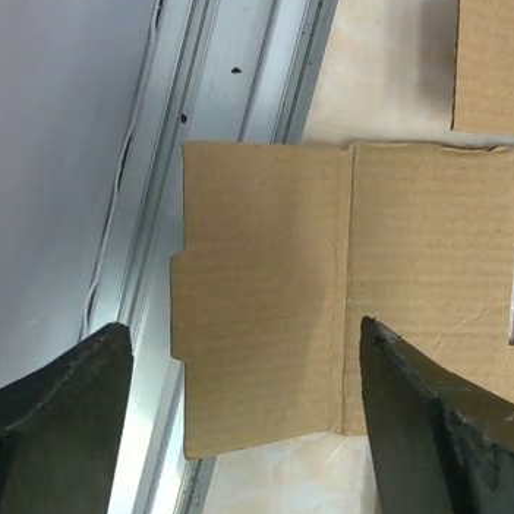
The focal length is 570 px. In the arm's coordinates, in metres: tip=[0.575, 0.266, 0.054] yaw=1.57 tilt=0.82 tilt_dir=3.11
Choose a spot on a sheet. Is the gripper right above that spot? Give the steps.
Sheet: at (422, 292)
Going straight down, the gripper lands at: (242, 332)
Gap right in the picture ≈ 0.054 m
Gap up in the picture ≈ 0.008 m
Picture right, in the arm's axes = (cos(yaw), sin(yaw)) = (cos(1.57), sin(1.57)) = (0.001, 1.000)
Picture up, in the arm's axes = (-sin(yaw), cos(yaw)) = (-1.000, 0.001)
Move = gap right × picture right + gap up × picture up = 0.054 × (0.001, 1.000) + 0.008 × (-1.000, 0.001) = (-0.008, 0.054) m
Target = tip + move = (0.575, 0.266) + (-0.008, 0.054) = (0.567, 0.320) m
Length of the move = √((-0.008)² + 0.054²) = 0.055 m
Lined up (within 0.02 m)? 0.055 ≥ 0.02, so no
